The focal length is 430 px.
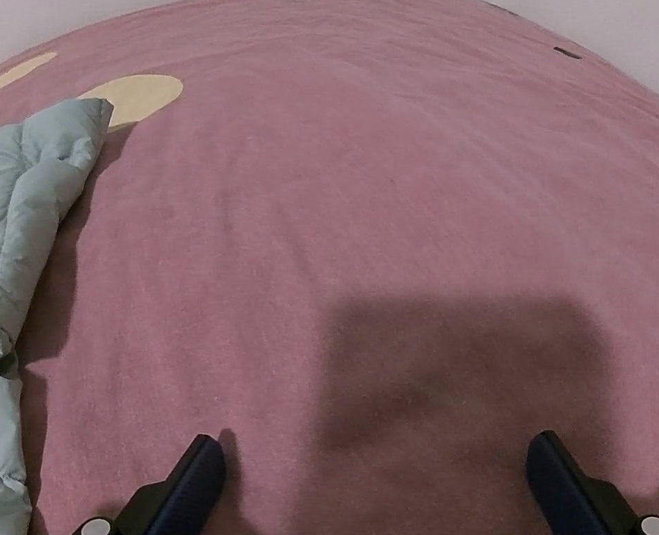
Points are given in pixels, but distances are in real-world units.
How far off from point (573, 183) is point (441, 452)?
0.174 metres

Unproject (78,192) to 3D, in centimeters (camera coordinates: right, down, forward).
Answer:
(-12.4, -4.0, 18.1)

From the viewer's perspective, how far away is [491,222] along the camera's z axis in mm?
175

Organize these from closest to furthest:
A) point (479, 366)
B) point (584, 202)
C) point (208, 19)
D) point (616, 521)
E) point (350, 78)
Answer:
1. point (616, 521)
2. point (479, 366)
3. point (584, 202)
4. point (350, 78)
5. point (208, 19)

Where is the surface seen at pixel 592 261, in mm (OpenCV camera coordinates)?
(114, -6, 160)

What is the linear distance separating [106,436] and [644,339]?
0.194 meters

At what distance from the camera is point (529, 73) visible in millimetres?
338

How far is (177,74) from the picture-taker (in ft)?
0.997

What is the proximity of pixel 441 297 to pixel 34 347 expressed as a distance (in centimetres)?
15.2

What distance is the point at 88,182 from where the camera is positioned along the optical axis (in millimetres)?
200

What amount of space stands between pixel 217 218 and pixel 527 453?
0.476 feet

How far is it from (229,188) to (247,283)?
60mm

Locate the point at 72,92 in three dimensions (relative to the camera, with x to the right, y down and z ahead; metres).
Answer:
(-0.234, -0.165, 0.310)

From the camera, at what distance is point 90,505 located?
9.1 centimetres

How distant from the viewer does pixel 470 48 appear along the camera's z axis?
37.8cm

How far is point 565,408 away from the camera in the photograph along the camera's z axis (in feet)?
0.369

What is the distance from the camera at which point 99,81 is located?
1.039 ft

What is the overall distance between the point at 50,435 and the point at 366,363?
0.345 ft

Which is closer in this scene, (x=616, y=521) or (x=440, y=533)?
(x=616, y=521)

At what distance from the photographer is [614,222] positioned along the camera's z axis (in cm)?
18.2

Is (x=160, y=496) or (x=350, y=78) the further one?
(x=350, y=78)

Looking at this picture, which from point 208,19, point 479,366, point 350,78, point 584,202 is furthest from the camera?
point 208,19

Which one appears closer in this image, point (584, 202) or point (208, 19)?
point (584, 202)
